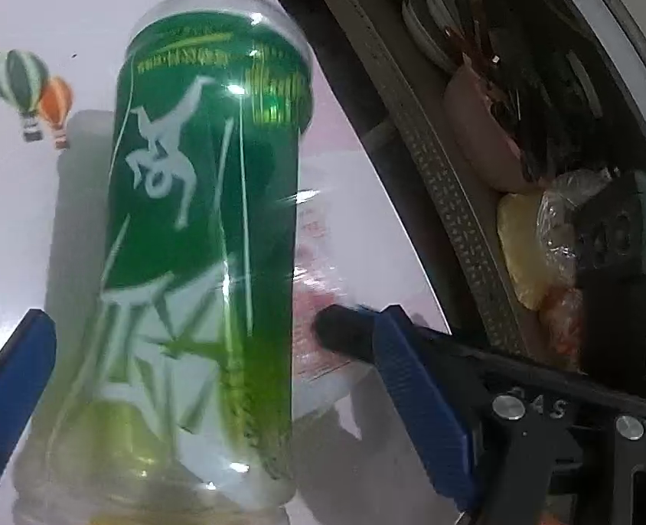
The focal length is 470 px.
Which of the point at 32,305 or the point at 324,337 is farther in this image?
the point at 324,337

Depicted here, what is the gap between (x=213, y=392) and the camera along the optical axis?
0.330ft

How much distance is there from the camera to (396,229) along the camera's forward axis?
1.001 ft

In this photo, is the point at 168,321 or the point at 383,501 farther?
the point at 383,501

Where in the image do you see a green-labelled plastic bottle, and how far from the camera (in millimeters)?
[208,242], 109 millimeters

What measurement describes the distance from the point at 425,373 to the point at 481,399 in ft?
0.049

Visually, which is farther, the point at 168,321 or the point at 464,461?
the point at 168,321

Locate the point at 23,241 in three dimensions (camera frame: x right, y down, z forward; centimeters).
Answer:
(-10.3, -0.5, 14.1)

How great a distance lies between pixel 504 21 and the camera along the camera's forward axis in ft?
2.801

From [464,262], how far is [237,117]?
638mm

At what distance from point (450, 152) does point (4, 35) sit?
0.653 metres

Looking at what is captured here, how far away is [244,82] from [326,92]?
0.660ft

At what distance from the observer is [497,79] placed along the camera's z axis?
2.156ft

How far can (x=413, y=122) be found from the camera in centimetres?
72.0

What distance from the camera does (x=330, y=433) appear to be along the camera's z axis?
209 mm

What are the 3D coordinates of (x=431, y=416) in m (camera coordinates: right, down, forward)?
(0.024, 0.033, 0.095)

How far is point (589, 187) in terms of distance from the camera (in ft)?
1.909

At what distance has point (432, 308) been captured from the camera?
0.993 ft
